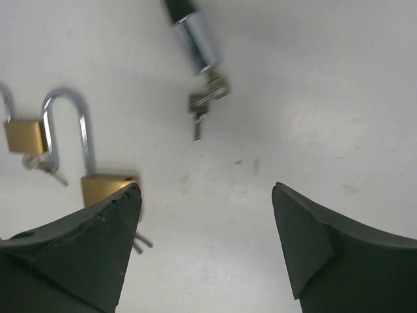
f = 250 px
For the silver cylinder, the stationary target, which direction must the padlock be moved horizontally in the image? right
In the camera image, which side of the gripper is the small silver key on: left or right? left
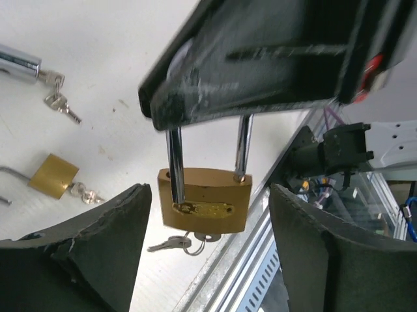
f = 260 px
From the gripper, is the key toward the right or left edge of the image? left
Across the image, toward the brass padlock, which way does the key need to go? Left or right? right
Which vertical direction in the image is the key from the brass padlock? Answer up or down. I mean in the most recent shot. up
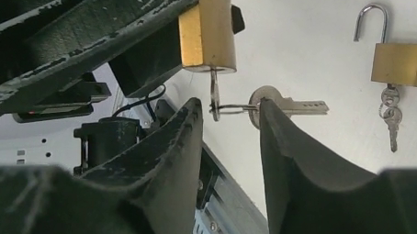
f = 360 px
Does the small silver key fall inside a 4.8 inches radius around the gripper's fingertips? no
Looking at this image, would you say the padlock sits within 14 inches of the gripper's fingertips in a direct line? yes
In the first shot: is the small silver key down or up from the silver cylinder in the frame down
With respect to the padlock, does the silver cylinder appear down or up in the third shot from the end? up
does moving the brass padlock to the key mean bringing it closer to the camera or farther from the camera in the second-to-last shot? farther
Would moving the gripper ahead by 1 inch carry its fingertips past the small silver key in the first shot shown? no
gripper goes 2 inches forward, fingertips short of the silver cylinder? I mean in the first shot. yes
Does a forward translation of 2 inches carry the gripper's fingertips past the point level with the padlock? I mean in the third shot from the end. no
